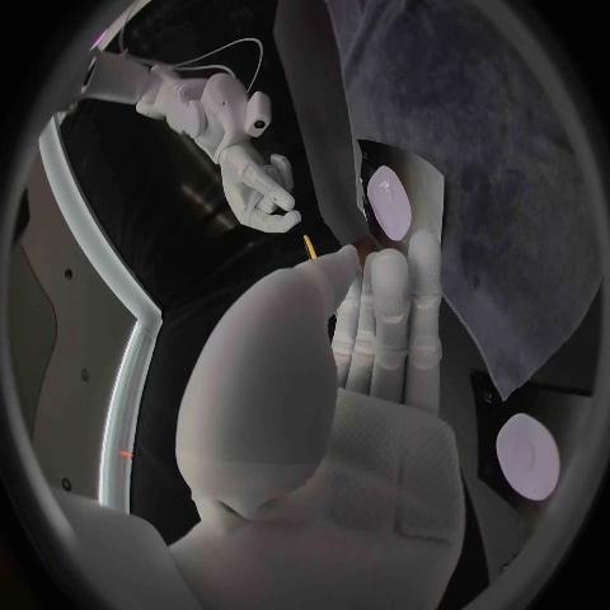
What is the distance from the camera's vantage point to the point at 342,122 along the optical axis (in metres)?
0.233

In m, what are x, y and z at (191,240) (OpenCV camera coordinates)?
(-0.859, -0.387, 1.073)

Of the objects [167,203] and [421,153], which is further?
[167,203]

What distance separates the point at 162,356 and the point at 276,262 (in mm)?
1139

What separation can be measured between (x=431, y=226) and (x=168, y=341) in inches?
65.63

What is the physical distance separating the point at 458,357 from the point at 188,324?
1.505 m

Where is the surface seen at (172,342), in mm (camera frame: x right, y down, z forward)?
(-1097, 236, 1135)

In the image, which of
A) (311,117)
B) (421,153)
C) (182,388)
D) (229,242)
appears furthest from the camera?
(229,242)

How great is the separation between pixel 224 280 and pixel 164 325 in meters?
0.722

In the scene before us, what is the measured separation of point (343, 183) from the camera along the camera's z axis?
1.135 feet

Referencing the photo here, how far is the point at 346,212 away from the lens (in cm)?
39.8

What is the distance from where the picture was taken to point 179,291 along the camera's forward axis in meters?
1.294

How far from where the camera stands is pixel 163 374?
1.011 metres

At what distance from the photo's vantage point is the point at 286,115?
28.18 inches

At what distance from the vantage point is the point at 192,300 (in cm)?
127.6

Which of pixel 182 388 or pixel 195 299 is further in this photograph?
pixel 195 299

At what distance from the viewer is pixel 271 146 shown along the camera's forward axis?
83.6 cm

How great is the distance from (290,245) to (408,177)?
3.713ft

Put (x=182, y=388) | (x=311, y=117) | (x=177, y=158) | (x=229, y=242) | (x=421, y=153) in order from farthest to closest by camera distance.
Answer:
(x=229, y=242) > (x=182, y=388) > (x=177, y=158) > (x=311, y=117) > (x=421, y=153)

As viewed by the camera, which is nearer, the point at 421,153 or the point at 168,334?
the point at 421,153

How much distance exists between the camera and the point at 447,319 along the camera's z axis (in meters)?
0.166

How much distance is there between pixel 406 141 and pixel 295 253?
1079 millimetres

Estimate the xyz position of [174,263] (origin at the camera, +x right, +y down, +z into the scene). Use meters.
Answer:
(-1.069, -0.274, 1.134)
